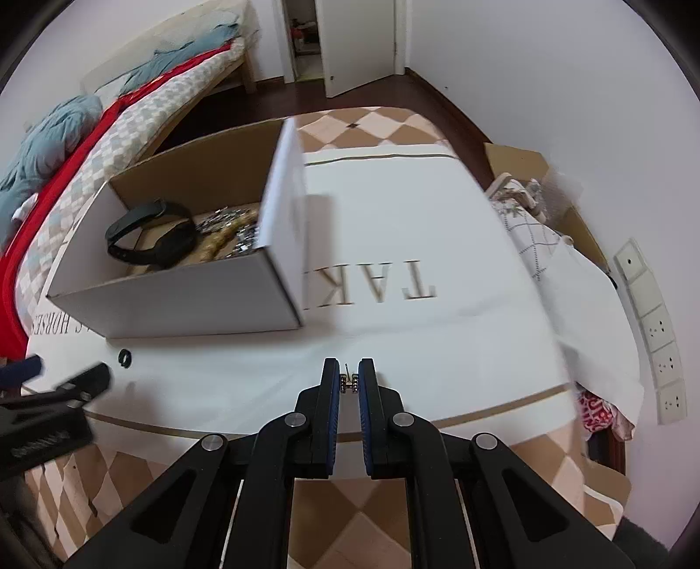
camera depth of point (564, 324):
40 centimeters
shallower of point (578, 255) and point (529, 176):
Point (578, 255)
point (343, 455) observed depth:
12 centimeters
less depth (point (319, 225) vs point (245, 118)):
Point (319, 225)
